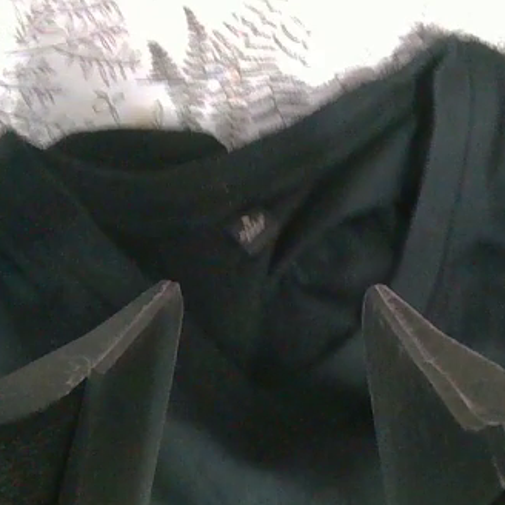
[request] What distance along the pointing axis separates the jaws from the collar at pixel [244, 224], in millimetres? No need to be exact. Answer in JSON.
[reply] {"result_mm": 54}
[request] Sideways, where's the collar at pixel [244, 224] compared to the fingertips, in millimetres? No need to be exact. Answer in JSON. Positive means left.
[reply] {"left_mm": 9}
